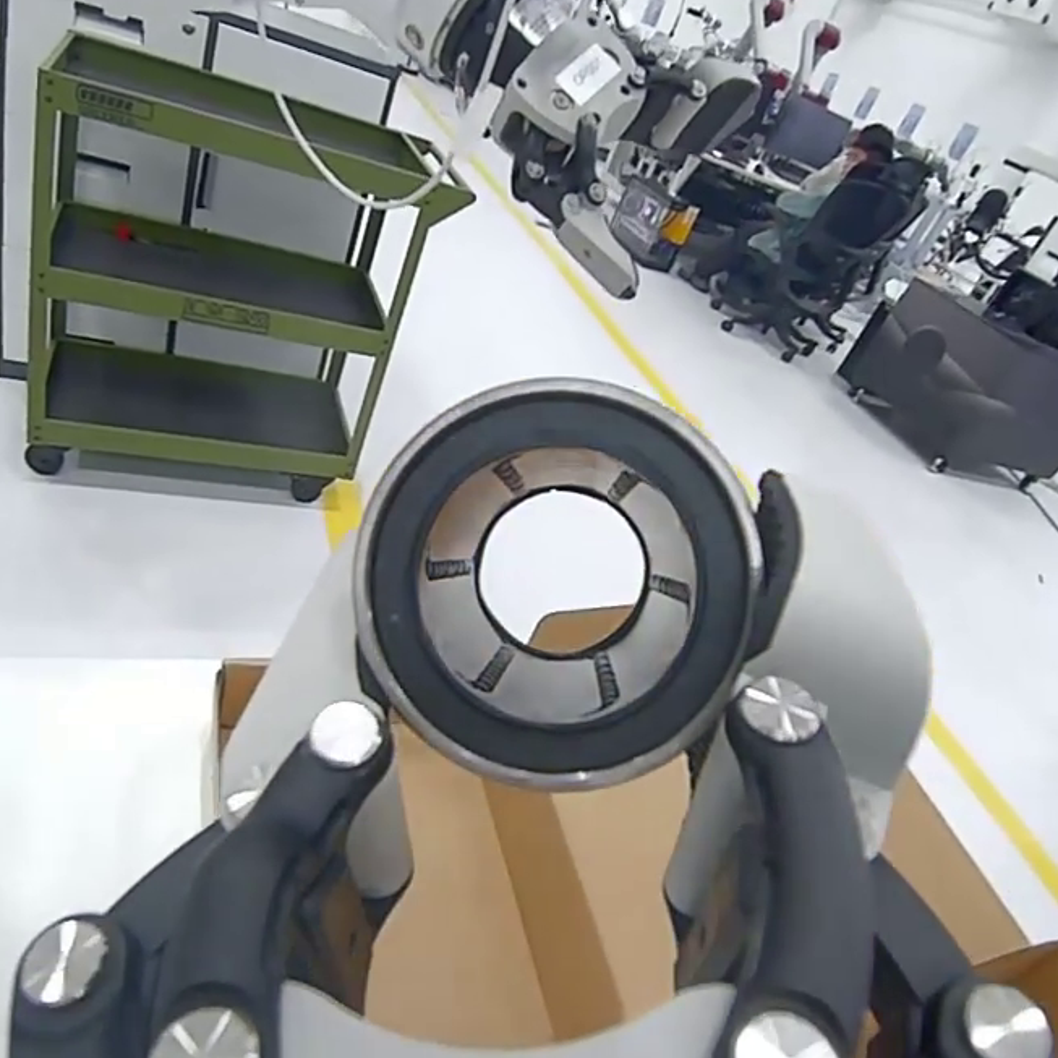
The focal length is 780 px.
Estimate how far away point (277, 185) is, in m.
1.529
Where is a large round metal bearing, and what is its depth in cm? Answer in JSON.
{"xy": [551, 441], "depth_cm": 9.9}
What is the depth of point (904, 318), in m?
3.084
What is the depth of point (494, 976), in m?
0.492
